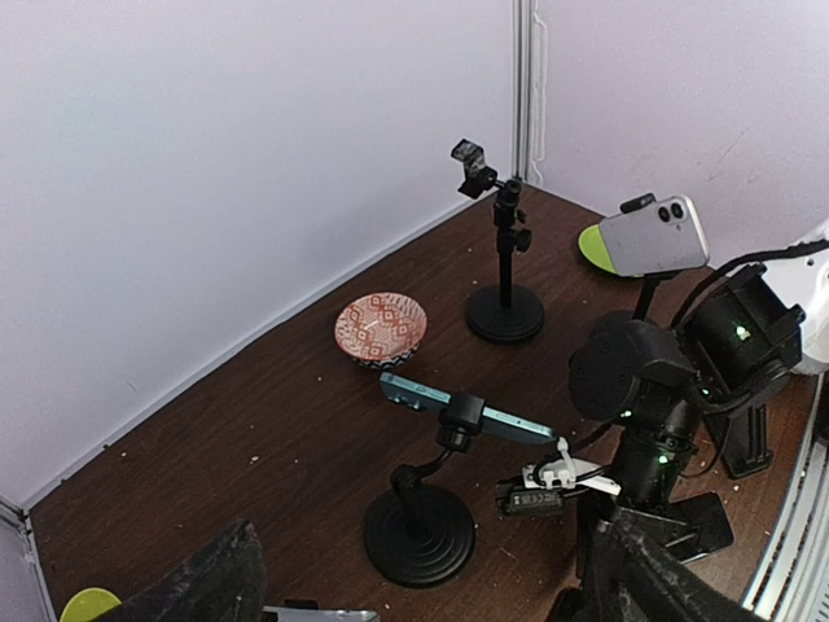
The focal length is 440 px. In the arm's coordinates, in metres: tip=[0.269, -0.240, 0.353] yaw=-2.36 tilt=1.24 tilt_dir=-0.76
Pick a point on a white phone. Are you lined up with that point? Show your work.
White phone: at (657, 239)
Spot straight below the gripper: below the picture
Gap right in the picture ≈ 0.216 m
Gap up in the picture ≈ 0.313 m
Picture right, in the arm's axes = (cos(yaw), sin(yaw)) = (cos(-2.36), sin(-2.36)) = (-0.710, -0.704)
Picture up, in the arm's axes = (-sin(yaw), cos(yaw)) = (0.704, -0.710)
Move = gap right × picture right + gap up × picture up = 0.216 × (-0.710, -0.704) + 0.313 × (0.704, -0.710) = (0.067, -0.374) m
Goal = tip + move = (0.269, -0.240) + (0.067, -0.374) = (0.336, -0.614) m
Distance to move = √(0.067² + (-0.374)²) = 0.380 m
Lined up (within 0.02 m)? 0.380 ≥ 0.02, so no
